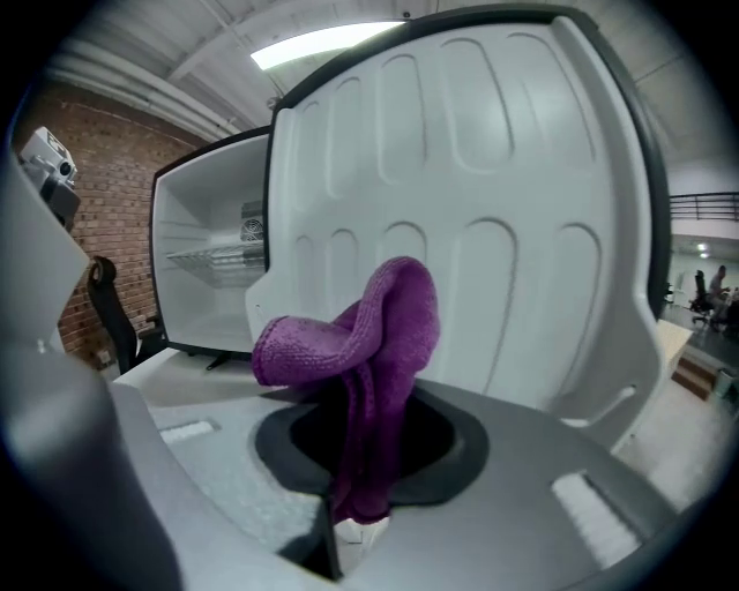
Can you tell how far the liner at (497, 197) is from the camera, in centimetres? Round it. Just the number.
8
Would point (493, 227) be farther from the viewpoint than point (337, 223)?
no
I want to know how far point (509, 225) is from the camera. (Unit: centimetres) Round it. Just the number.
8
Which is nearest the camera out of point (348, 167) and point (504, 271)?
point (504, 271)
